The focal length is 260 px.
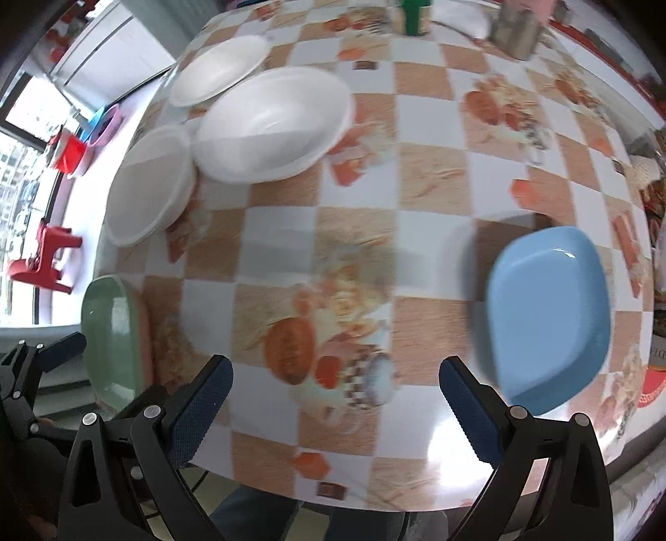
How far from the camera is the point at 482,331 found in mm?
160

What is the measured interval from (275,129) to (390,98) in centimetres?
10.8

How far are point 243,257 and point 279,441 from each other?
0.479ft

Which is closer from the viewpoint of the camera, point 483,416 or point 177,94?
point 483,416

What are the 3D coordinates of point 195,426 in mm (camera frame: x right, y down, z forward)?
(-48, 49, 68)

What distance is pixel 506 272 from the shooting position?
0.527 feet

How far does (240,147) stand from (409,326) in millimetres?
207

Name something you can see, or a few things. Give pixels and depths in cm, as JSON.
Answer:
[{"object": "square light-blue dish", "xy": [549, 316], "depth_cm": 15.1}]

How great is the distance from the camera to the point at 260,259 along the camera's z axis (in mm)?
185

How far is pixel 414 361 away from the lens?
0.537ft

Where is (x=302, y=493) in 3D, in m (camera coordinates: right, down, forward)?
(-0.028, 0.177, 0.162)

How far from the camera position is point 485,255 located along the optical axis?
0.538 feet

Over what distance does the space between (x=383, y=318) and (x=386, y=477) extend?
130 millimetres

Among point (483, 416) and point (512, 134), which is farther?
point (512, 134)

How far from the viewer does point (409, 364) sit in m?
0.164

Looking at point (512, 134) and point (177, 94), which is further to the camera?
point (177, 94)

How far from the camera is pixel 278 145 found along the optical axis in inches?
7.60

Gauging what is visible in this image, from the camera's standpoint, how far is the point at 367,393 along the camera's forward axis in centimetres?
16.6
